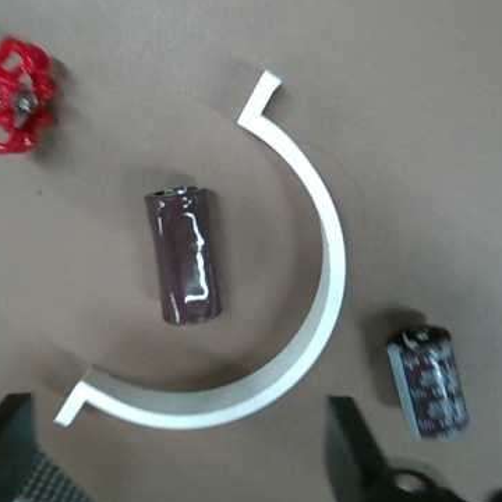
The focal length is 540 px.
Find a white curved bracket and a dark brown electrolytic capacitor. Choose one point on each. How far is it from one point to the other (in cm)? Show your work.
White curved bracket: pixel (219, 406), depth ≈ 26.8 cm
Dark brown electrolytic capacitor: pixel (176, 211), depth ≈ 24.8 cm
Difference in the image plane ≈ 9.8 cm
Depth difference = 26.8 - 24.8 = 2.0 cm
Straight-line distance = √(difference in the image plane² + depth difference²) = √(9.8² + 2.0²) = 10.0 cm
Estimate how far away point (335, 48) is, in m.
0.250
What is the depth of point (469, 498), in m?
0.291
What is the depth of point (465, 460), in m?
0.287
